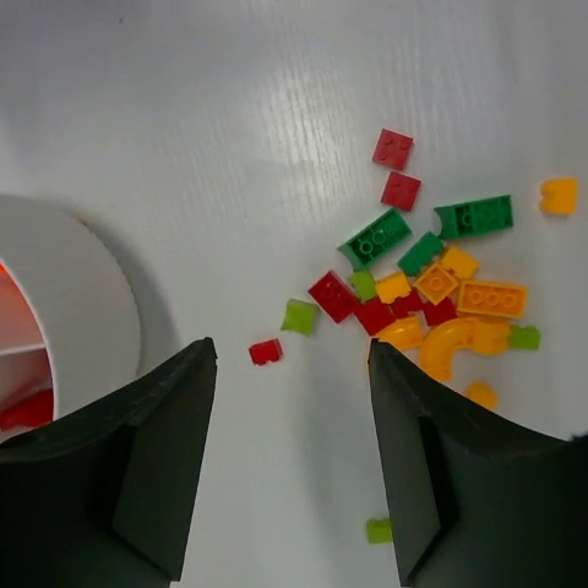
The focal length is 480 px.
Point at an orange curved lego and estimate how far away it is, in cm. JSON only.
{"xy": [452, 336], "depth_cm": 24.6}
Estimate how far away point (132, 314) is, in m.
0.257
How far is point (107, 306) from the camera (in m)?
0.225
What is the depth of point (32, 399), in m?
0.239
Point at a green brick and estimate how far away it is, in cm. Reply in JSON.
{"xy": [374, 241], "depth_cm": 23.8}
